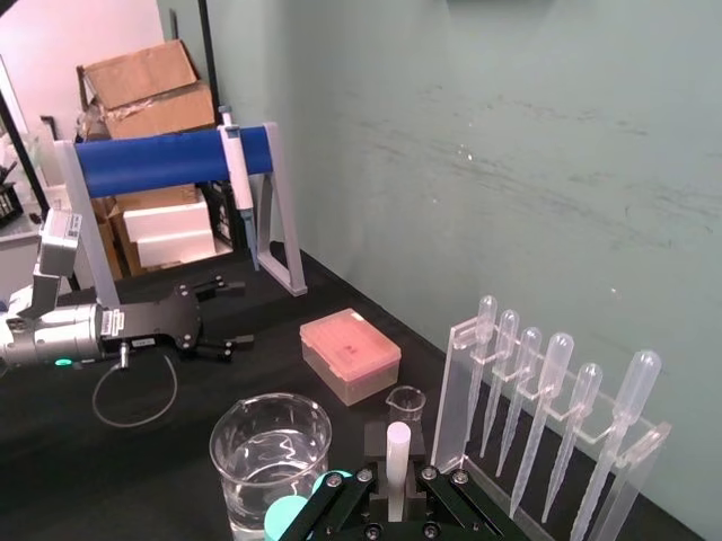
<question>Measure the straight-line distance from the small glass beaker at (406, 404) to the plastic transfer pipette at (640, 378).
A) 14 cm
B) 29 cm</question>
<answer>B)</answer>
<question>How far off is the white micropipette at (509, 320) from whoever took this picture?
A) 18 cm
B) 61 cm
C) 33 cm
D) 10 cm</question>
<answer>C)</answer>
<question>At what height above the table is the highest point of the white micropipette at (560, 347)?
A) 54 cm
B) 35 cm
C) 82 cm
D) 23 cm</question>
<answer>D)</answer>
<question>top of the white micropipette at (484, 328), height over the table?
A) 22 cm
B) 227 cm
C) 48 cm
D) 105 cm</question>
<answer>A)</answer>
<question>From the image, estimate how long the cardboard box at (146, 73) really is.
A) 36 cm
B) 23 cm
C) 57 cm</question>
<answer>A)</answer>
